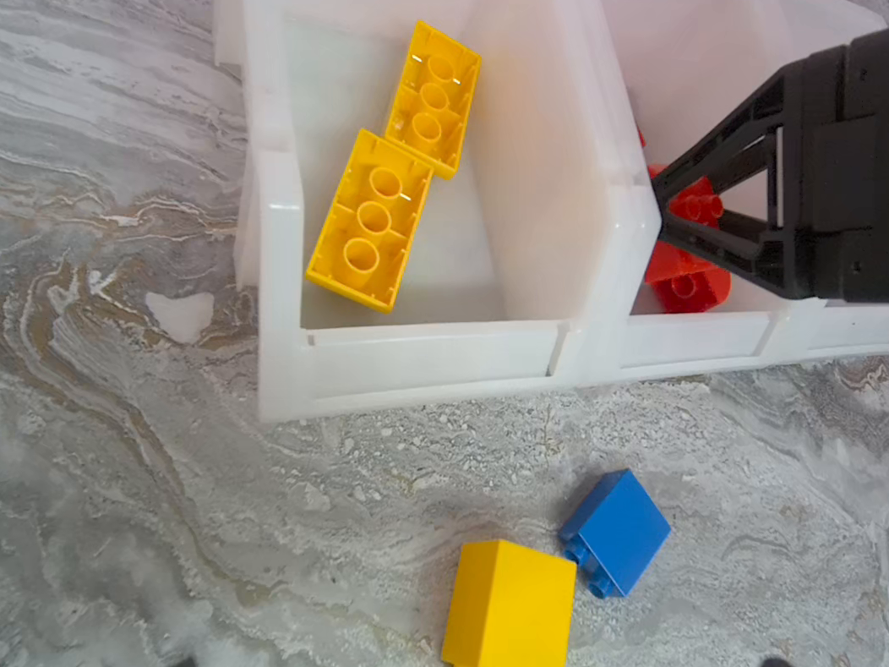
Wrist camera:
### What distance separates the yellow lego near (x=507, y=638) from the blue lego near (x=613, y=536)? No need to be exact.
7 centimeters

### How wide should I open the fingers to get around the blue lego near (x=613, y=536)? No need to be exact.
4 centimeters

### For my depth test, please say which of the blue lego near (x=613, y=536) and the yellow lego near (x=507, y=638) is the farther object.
the blue lego

